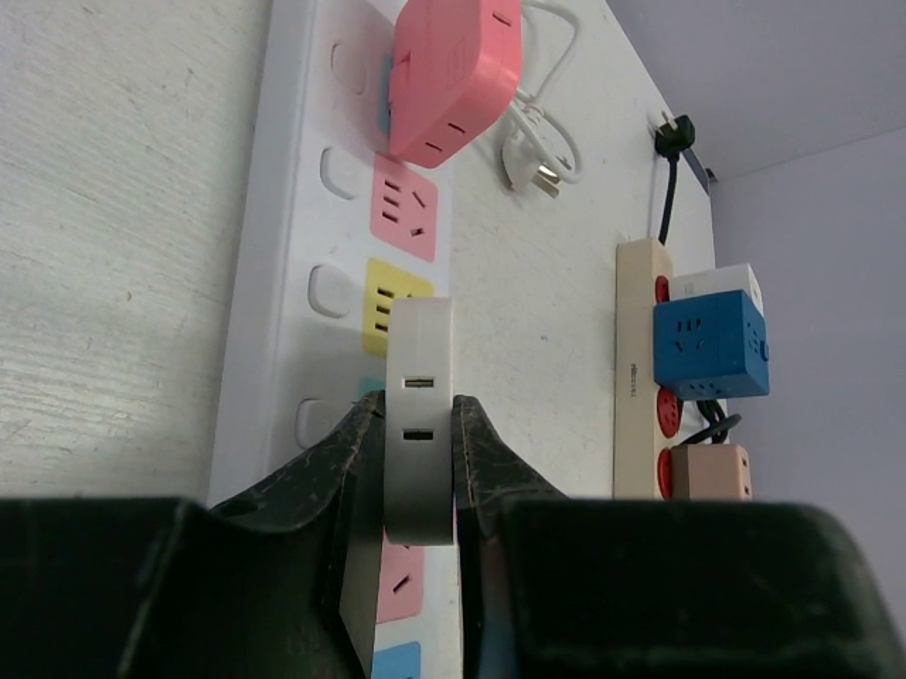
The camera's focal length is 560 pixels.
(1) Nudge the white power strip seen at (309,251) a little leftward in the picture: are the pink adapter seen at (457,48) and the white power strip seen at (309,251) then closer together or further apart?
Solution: further apart
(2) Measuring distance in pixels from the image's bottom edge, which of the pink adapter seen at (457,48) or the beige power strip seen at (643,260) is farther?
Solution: the pink adapter
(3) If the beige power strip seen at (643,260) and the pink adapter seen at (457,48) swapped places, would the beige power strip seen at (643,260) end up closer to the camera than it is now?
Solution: yes
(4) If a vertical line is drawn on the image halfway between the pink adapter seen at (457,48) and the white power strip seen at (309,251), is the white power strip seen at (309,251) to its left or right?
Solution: left
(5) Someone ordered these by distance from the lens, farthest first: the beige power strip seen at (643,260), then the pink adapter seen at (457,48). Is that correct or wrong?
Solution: correct
